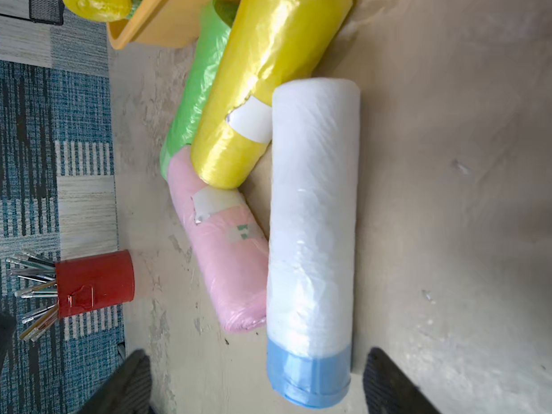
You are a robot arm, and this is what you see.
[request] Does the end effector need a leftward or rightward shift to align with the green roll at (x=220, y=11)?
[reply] left
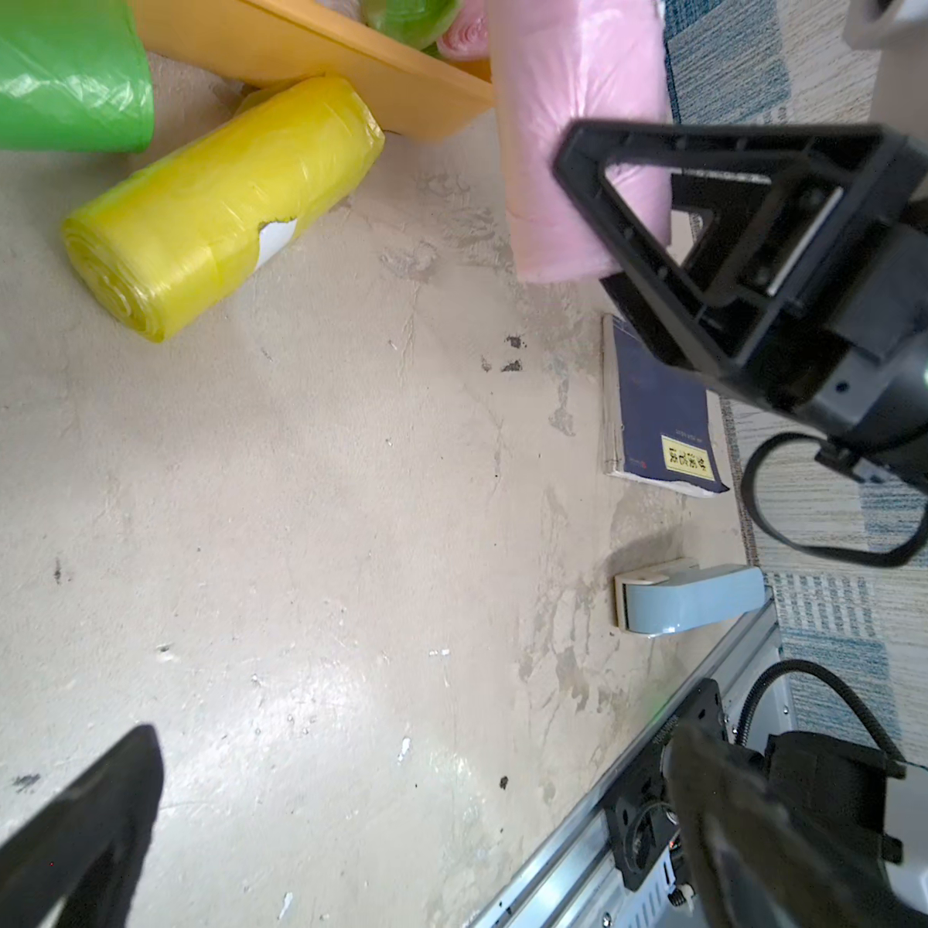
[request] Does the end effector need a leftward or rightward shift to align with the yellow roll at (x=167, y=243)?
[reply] left
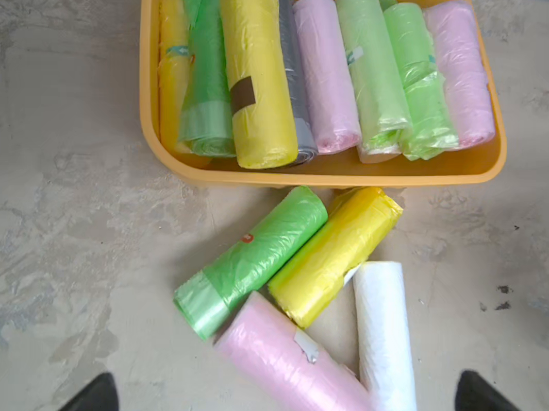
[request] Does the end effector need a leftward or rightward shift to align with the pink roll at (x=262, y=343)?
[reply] left
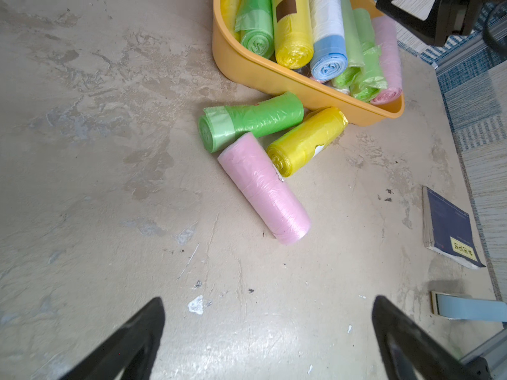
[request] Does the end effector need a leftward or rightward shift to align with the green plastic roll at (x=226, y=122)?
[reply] left
